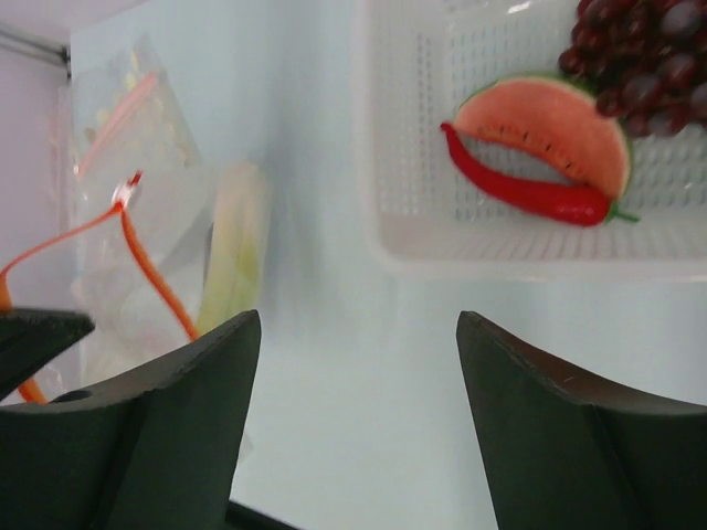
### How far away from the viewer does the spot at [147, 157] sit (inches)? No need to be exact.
25 inches.

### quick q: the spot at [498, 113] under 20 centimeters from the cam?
No.

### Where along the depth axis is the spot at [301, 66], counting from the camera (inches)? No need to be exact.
19 inches.

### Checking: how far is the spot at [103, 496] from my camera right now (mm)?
64 millimeters.

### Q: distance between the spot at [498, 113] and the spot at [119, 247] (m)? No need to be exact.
0.53 meters.

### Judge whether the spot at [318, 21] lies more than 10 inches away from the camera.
Yes.

